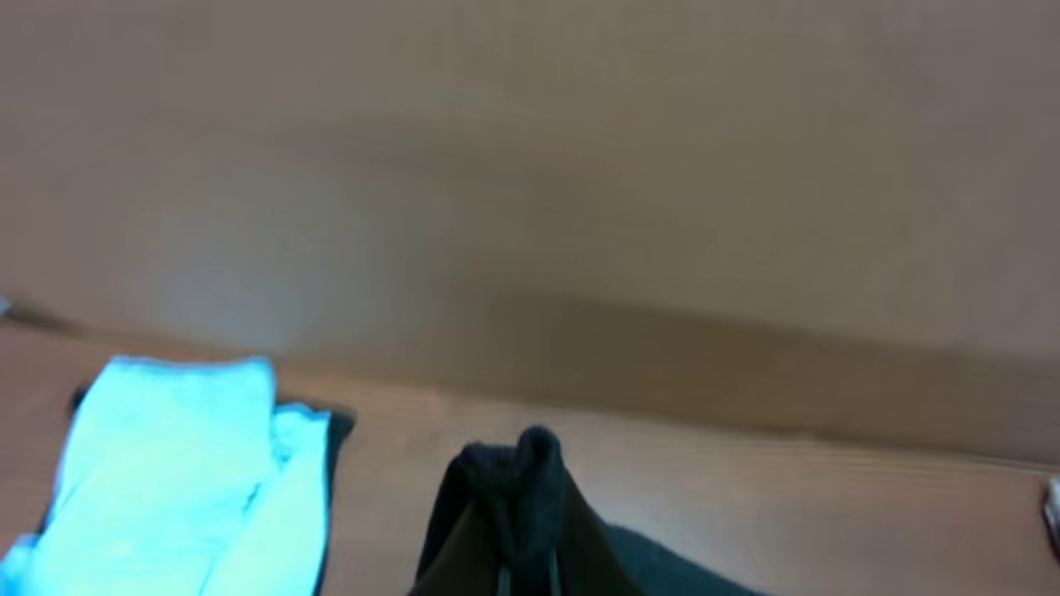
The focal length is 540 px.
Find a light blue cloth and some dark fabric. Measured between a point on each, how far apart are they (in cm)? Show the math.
Light blue cloth: at (189, 512), depth ≈ 45.9 cm
Dark fabric: at (514, 519), depth ≈ 7.2 cm
Difference across the image ≈ 33.1 cm
Depth difference = 45.9 - 7.2 = 38.7 cm
Total distance = √(difference across the image² + depth difference²) = √(33.1² + 38.7²) = 50.9 cm
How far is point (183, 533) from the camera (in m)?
0.448
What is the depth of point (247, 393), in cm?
53.7
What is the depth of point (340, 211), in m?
0.354
